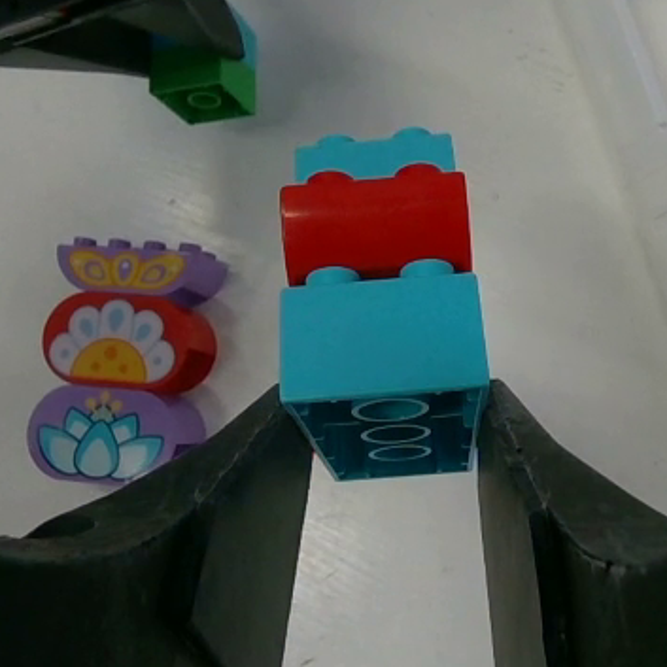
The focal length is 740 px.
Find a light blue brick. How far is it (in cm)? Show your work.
Position in the image: (358, 157)
Endpoints: (295, 162), (452, 148)
Apparent size = √((452 - 295)² + (162 - 148)²) = 158 px
True size ≈ 3.1 cm
Distance from the camera = focal length · true size / apparent size = 740 · 3.1 / 158 = 14.5 cm
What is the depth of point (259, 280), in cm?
33.1
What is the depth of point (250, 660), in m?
0.096
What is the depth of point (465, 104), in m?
0.334
